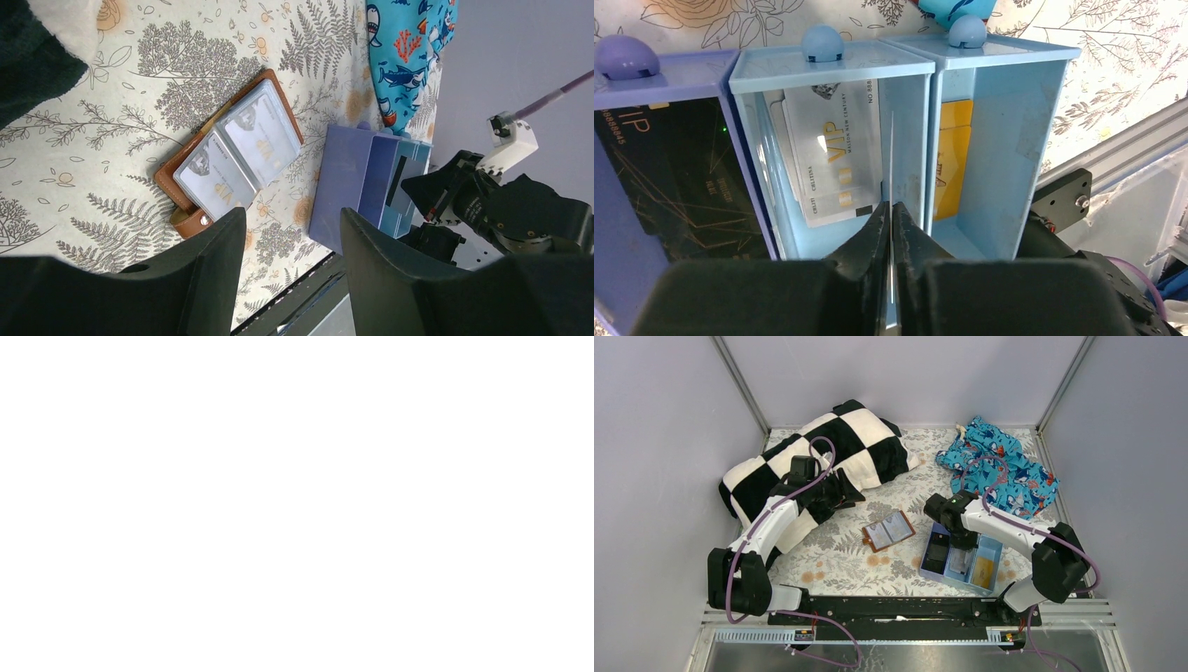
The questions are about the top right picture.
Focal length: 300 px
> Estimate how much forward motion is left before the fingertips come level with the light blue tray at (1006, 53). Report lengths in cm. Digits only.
4.0
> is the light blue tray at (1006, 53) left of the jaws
Nope
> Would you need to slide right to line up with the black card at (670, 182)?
Nope
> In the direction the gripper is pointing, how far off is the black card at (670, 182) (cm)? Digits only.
1.5
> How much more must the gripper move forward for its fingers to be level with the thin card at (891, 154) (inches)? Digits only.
1.8
